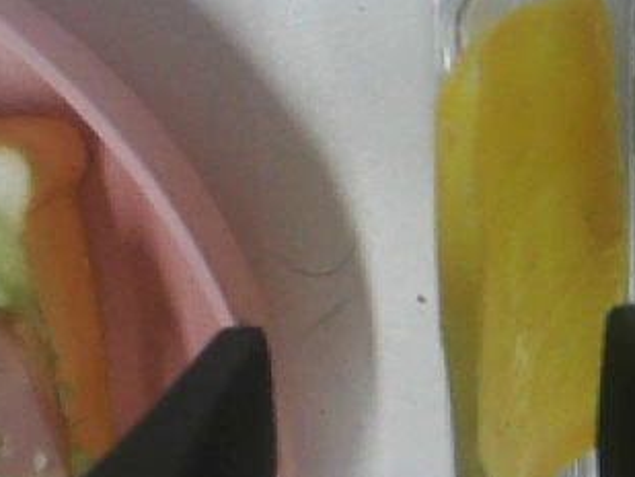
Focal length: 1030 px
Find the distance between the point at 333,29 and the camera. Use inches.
7.1 inches
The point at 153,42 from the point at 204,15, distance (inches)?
0.4 inches
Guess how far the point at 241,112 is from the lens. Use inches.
7.5 inches
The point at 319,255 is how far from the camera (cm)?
19.5 centimetres
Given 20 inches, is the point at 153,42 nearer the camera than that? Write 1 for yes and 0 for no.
1
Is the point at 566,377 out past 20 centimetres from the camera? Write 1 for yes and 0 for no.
0
